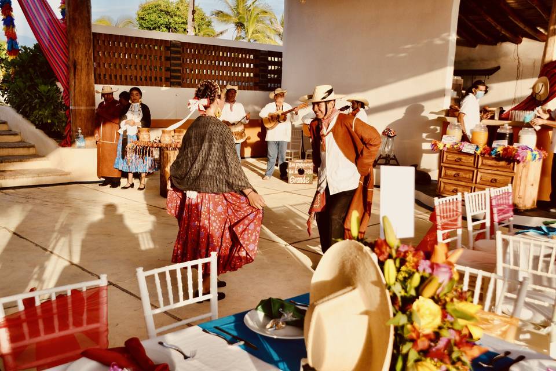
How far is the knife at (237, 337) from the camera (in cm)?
169.2
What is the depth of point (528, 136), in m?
6.086
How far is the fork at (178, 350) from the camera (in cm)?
160.0
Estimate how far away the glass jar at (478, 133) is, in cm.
660.9
